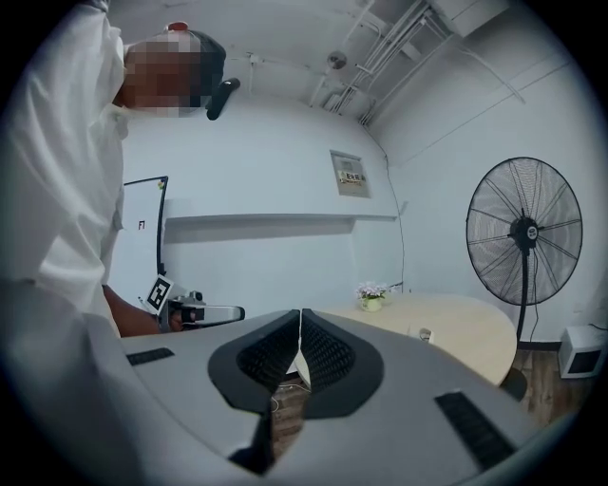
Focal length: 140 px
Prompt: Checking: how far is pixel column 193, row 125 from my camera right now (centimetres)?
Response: 91.0 cm.

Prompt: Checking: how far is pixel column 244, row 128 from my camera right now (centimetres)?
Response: 108.4 cm.

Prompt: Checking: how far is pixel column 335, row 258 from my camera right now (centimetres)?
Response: 136.8 cm.

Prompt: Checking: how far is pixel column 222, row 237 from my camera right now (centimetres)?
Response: 103.8 cm.

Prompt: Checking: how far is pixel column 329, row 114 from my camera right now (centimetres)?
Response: 151.0 cm.

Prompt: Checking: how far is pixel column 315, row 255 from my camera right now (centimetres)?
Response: 130.0 cm.

